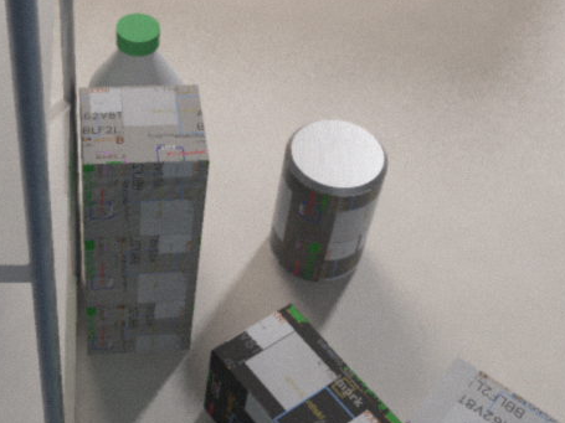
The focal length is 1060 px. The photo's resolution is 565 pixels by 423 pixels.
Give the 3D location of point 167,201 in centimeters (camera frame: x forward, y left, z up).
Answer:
(63.7, 7.0, 0.6)

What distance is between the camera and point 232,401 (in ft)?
2.264

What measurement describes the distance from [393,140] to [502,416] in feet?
1.048

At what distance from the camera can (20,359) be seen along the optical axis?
52.7 cm

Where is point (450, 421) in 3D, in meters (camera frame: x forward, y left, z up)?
(0.672, -0.103, -0.130)

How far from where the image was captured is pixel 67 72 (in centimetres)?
62.8

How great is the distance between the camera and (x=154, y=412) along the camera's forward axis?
2.400 ft

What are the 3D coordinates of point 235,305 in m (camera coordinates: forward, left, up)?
(0.798, 0.036, -0.071)

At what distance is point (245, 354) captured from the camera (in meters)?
0.683

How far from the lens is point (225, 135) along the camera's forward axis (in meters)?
0.912

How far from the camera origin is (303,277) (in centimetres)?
81.5

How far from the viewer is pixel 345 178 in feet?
2.448

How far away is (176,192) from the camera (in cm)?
63.2
